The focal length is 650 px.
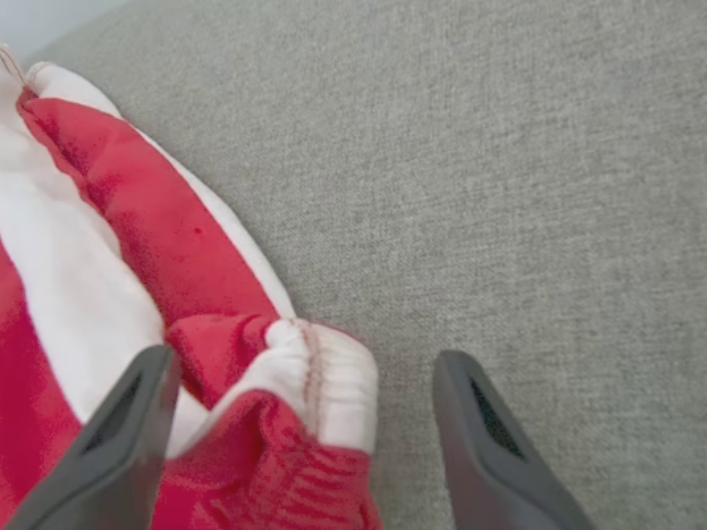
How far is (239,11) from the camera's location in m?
0.255

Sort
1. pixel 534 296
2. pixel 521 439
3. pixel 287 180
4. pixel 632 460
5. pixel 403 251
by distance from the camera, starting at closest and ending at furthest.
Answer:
pixel 521 439 < pixel 632 460 < pixel 534 296 < pixel 403 251 < pixel 287 180

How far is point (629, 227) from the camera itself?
0.451ft

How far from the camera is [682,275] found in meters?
0.128

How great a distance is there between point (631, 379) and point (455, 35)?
0.108 metres

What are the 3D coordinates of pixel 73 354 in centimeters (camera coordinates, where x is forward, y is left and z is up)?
(13.5, 5.9, -1.9)

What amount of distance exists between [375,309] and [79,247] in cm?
7.5

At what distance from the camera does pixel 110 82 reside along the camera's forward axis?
0.913 feet

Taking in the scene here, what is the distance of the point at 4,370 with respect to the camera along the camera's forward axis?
6.53 inches

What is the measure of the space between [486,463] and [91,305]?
0.320ft

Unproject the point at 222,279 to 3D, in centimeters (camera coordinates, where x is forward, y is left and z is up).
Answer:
(16.4, 3.3, -0.4)

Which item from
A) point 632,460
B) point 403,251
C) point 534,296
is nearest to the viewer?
point 632,460

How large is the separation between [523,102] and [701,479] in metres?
0.093

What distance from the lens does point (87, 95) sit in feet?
0.828

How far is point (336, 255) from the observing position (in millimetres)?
169

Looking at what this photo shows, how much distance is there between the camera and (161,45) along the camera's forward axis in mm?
275

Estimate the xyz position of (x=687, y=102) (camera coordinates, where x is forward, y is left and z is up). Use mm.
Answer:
(144, -71, 35)

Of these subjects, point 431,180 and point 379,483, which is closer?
point 379,483

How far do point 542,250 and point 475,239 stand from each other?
1.6cm

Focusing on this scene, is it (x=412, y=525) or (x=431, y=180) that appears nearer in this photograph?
(x=412, y=525)

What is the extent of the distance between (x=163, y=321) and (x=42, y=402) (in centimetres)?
4.1

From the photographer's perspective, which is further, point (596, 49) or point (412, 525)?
point (596, 49)

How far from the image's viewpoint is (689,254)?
129 millimetres
